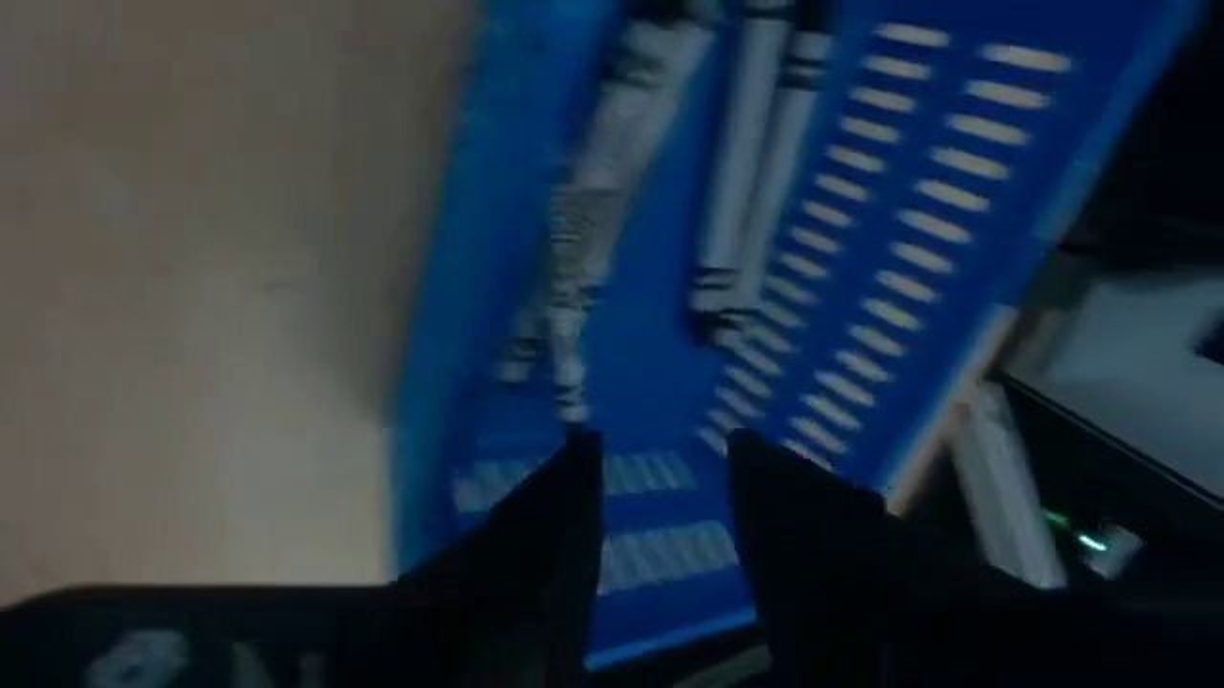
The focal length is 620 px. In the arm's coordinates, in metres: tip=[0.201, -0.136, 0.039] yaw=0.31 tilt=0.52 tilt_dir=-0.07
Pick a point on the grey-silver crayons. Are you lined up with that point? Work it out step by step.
Grey-silver crayons: pixel (744, 172)
Spot straight below the gripper: (572, 350)
Gap right in the image ≈ 0.048 m
Gap up in the image ≈ 0.034 m
Image right, in the arm's axes = (cos(yaw), sin(yaw)) = (cos(0.31), sin(0.31)) = (0.952, 0.305)
Image up, in the arm's axes = (-sin(yaw), cos(yaw)) = (-0.305, 0.952)
Move = gap right × image right + gap up × image up = 0.048 × (0.952, 0.305) + 0.034 × (-0.305, 0.952) = (0.035, 0.047) m
New position = tip + move = (0.201, -0.136) + (0.035, 0.047) = (0.236, -0.089) m
Distance to move = √(0.035² + 0.047²) = 0.059 m
Lined up (within 0.02 m)? 0.059 ≥ 0.02, so no
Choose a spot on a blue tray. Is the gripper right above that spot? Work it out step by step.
Blue tray: pixel (957, 228)
Spot straight below the gripper: (572, 350)
Gap right in the image ≈ 0.077 m
Gap up in the image ≈ 0.027 m
Image right, in the arm's axes = (cos(yaw), sin(yaw)) = (cos(0.31), sin(0.31)) = (0.952, 0.305)
Image up, in the arm's axes = (-sin(yaw), cos(yaw)) = (-0.305, 0.952)
Move = gap right × image right + gap up × image up = 0.077 × (0.952, 0.305) + 0.027 × (-0.305, 0.952) = (0.065, 0.049) m
New position = tip + move = (0.201, -0.136) + (0.065, 0.049) = (0.266, -0.087) m
Distance to move = √(0.065² + 0.049²) = 0.081 m
Lined up (within 0.02 m)? 0.081 ≥ 0.02, so no
